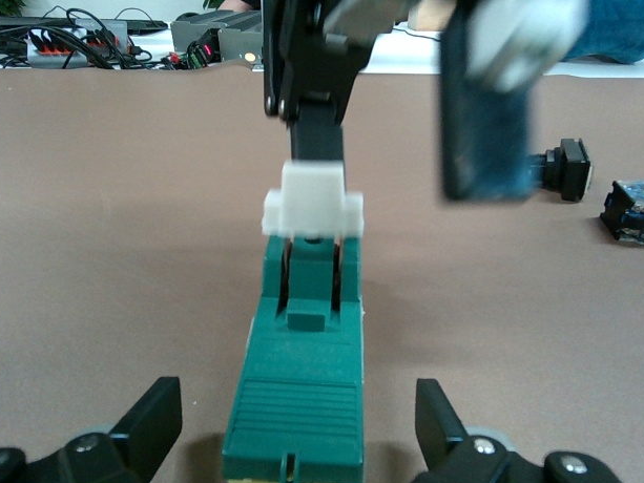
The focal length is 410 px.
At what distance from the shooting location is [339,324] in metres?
0.160

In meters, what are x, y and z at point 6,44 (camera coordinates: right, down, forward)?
(-0.590, -0.369, 0.767)

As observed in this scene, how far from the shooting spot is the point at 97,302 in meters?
0.212

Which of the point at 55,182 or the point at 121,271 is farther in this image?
the point at 55,182

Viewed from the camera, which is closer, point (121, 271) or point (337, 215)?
point (337, 215)

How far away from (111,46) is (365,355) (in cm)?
75.7

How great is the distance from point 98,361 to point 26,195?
0.197 metres

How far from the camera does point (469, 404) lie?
0.165 m

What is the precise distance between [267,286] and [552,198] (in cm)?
25.3

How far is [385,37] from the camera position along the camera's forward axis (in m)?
0.995

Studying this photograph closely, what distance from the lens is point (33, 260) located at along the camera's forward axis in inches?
9.47

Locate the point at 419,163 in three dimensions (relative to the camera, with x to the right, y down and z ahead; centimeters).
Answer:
(8.8, -7.0, 36.6)

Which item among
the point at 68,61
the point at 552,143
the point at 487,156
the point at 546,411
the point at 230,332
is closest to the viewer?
the point at 487,156

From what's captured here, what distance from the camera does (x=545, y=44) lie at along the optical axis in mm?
103

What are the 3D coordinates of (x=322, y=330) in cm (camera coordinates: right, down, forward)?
(0.0, 3.4, 15.7)

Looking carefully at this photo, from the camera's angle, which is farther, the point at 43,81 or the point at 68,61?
the point at 68,61

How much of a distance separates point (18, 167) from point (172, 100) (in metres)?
0.214

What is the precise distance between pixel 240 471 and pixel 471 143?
11.9 centimetres

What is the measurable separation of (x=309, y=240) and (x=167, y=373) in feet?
0.277

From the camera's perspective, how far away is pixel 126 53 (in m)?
0.760

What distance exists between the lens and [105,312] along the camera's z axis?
0.207 m

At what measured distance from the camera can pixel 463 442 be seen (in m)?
0.107

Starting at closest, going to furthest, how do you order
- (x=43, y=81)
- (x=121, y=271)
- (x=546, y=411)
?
1. (x=546, y=411)
2. (x=121, y=271)
3. (x=43, y=81)
